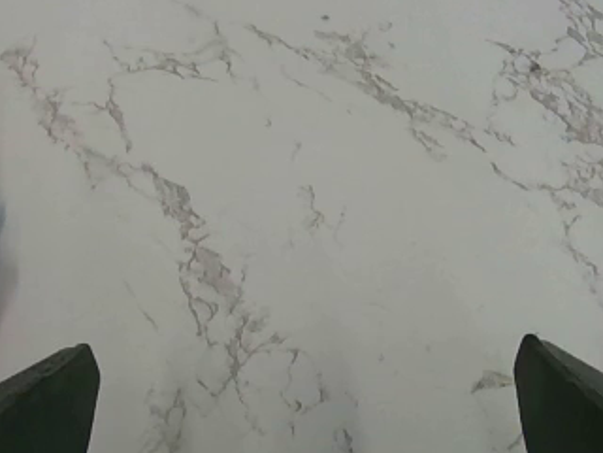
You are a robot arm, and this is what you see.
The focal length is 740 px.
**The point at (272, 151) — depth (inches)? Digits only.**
10.9

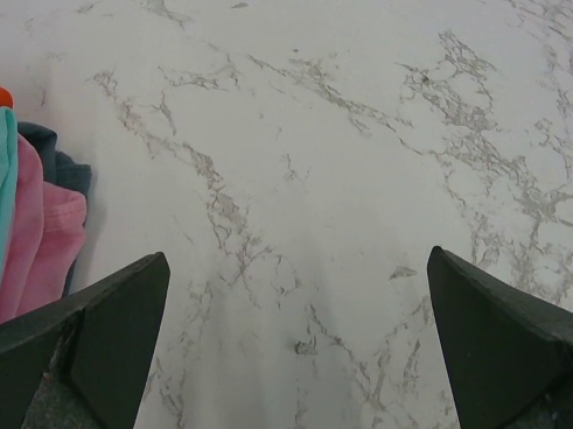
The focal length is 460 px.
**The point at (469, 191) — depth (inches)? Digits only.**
10.1

